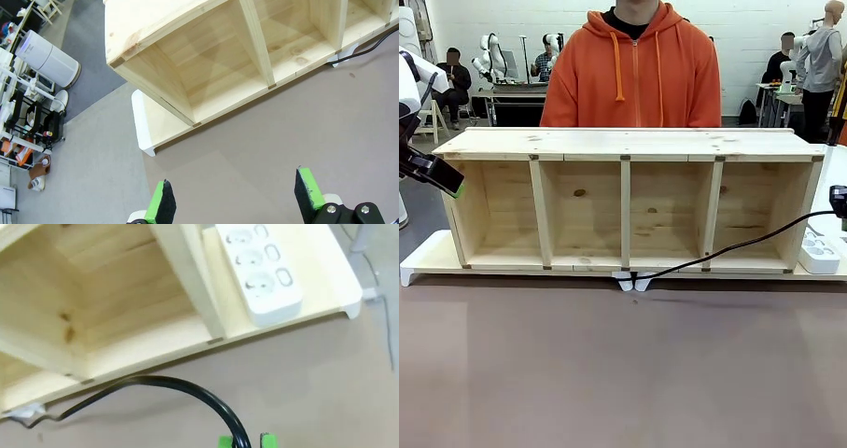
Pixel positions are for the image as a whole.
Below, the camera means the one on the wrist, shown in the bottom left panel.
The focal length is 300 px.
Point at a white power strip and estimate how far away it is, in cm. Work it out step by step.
Pixel: (262, 271)
Endpoints: (233, 272), (280, 255)
Apparent size = √((280 - 233)² + (272 - 255)²) = 50 px
Physical size ≈ 6.6 cm
Distance = focal length · physical size / apparent size = 300 · 6.6 / 50 = 39.6 cm
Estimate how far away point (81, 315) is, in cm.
38.9
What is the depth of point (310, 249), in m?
0.412
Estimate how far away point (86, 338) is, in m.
0.390
